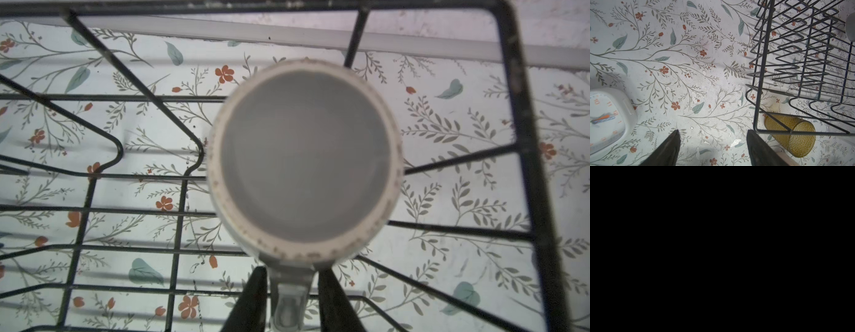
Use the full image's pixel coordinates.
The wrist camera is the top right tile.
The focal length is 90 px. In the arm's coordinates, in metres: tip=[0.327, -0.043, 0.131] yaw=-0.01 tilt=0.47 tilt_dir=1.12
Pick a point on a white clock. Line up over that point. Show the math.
White clock: at (608, 115)
Spot straight below the gripper: (705, 103)
Error right in the picture: about -0.161 m
Error up in the picture: about -0.003 m
Picture right, in the arm's axes = (cos(yaw), sin(yaw)) = (cos(-0.01), sin(-0.01)) = (1.000, -0.010)
Picture up, in the arm's axes = (-sin(yaw), cos(yaw)) = (0.010, 1.000)
Move = error right * picture right + error up * picture up = -0.161 * (1.000, -0.010) + (-0.003) * (0.010, 1.000) = (-0.161, -0.001) m
Goal = tip + move = (0.327, -0.043) + (-0.161, -0.001) = (0.166, -0.044) m
Distance to move = sqrt((-0.161)^2 + (-0.001)^2) = 0.161 m
Lined up before moving (within 0.02 m)? 0.161 >= 0.02, so no
